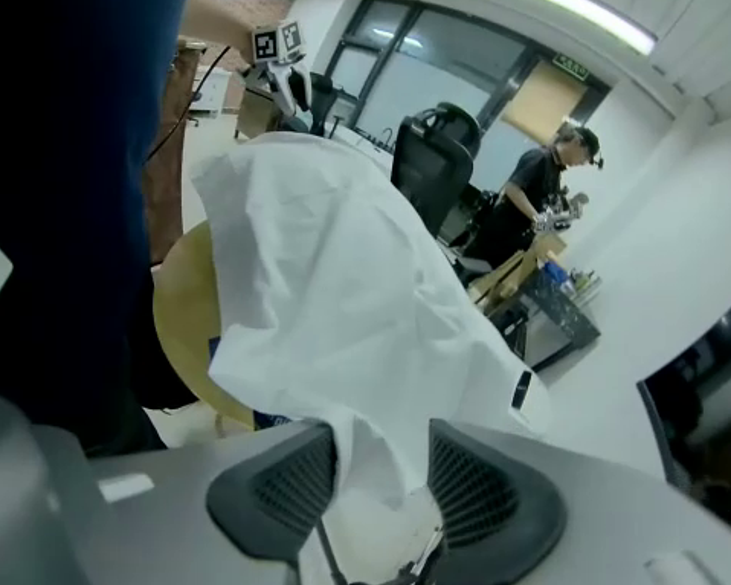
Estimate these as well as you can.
Which sits in front relative to the camera, the point at (585,271) or the point at (278,254)? -> the point at (278,254)
What is the range offset of the point at (272,193) behind the point at (275,309)? -> 86 millimeters
At what distance from the camera does the point at (331,177) appear? -> 314 millimeters
Which lies at the greater depth: the point at (255,254) or the point at (447,466)? -> the point at (255,254)
how far away is the point at (272,193) from the point at (585,271) -> 2263 millimeters
I need the actual distance from the point at (278,254) to the point at (275,309), not the on-screen one. -> 69 millimeters
